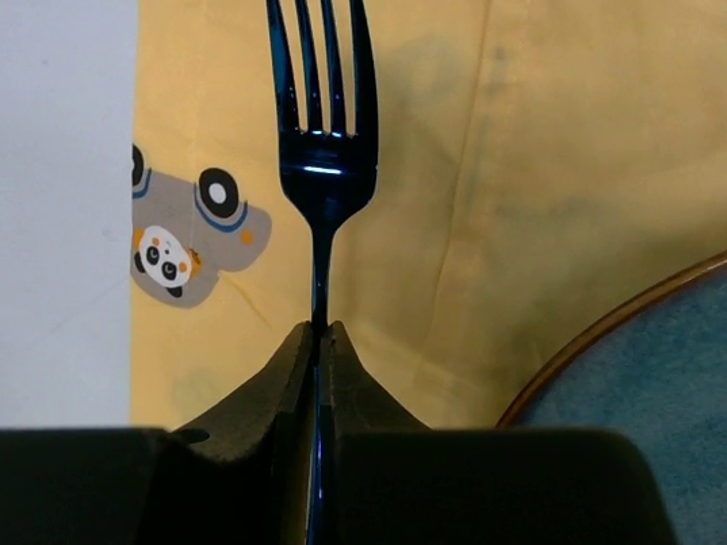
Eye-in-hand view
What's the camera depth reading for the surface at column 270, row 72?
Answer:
The surface at column 270, row 72 sits about 16.3 cm away.
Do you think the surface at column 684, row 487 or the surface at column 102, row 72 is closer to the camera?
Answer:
That would be the surface at column 684, row 487.
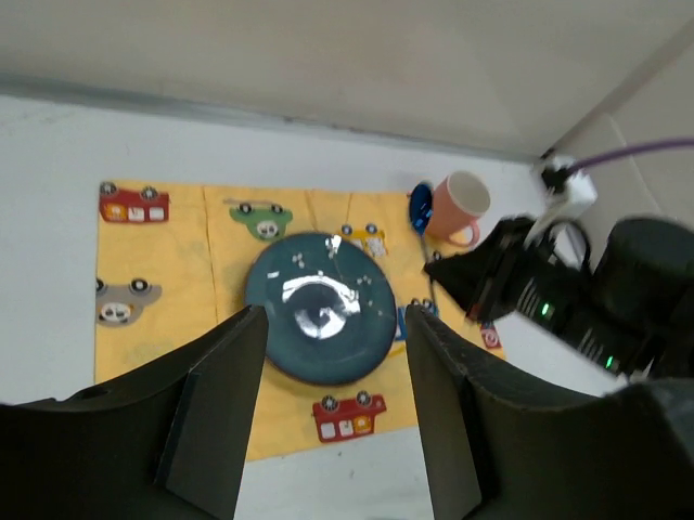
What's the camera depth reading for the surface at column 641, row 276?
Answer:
The surface at column 641, row 276 sits about 26.6 cm away.
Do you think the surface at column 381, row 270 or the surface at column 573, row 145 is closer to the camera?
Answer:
That would be the surface at column 381, row 270.
